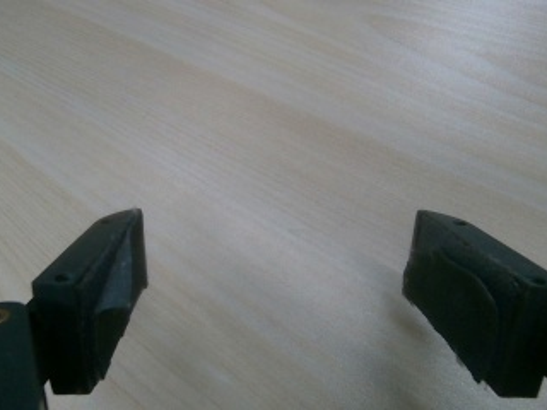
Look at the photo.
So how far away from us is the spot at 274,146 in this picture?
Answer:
about 149 millimetres
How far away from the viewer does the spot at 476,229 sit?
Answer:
about 81 millimetres
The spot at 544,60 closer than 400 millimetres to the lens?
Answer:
yes
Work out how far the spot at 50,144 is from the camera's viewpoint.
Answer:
about 158 millimetres
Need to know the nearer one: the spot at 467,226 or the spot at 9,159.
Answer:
the spot at 467,226
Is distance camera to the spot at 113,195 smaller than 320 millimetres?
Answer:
yes
